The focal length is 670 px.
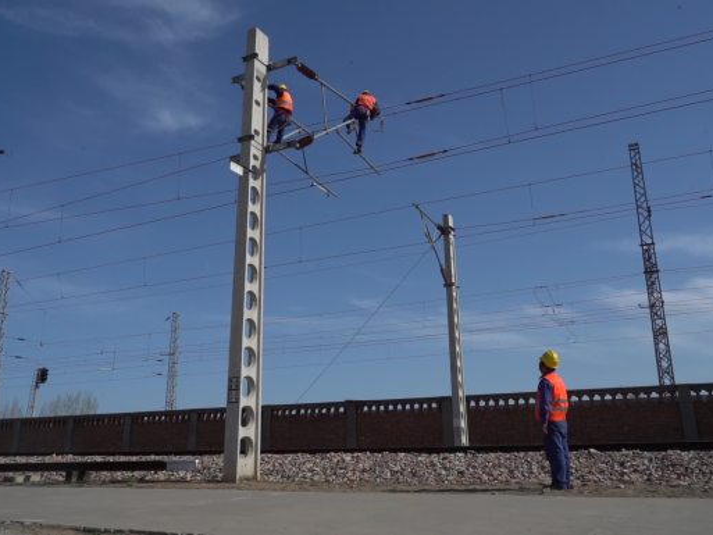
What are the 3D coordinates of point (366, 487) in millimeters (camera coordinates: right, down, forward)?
(135, 3085, 9463)

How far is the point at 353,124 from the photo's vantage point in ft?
48.8

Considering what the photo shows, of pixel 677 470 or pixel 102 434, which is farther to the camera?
pixel 102 434

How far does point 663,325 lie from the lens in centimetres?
3967

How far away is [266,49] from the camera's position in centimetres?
1364

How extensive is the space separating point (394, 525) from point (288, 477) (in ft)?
22.3

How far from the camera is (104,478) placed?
1227 cm

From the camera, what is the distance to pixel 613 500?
6.62 metres

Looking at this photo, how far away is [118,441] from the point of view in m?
27.9

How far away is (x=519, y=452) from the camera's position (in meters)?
13.1

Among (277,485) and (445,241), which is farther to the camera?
(445,241)

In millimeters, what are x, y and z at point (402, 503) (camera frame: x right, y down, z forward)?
(456, 2355, 6716)

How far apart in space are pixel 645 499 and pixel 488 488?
2328mm

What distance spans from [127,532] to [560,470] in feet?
17.0

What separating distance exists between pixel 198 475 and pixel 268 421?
42.6 feet

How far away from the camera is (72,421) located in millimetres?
29929

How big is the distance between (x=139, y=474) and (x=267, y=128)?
716 centimetres

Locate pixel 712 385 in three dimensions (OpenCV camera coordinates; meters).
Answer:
(9.95, 3.30, 18.92)

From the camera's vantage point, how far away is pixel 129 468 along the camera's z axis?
1152cm

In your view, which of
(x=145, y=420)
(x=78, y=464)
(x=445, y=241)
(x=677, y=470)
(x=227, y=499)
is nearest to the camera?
(x=227, y=499)

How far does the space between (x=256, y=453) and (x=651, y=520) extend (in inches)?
299

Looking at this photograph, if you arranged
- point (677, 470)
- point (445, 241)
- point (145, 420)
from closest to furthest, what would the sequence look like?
point (677, 470), point (445, 241), point (145, 420)

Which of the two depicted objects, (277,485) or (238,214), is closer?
(277,485)
